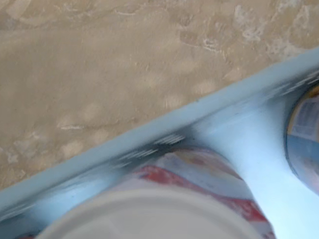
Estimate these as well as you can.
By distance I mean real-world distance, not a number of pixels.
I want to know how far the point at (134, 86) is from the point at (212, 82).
Approximately 0.043 meters.
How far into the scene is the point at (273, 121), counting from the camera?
The point at (273, 121) sits about 0.173 meters away.
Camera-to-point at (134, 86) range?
Roughly 0.184 meters from the viewpoint.
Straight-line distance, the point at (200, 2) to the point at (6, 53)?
approx 0.108 meters
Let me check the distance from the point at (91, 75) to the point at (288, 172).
Somewhere around 0.119 meters.
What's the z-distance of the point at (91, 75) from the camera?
Around 0.188 meters.
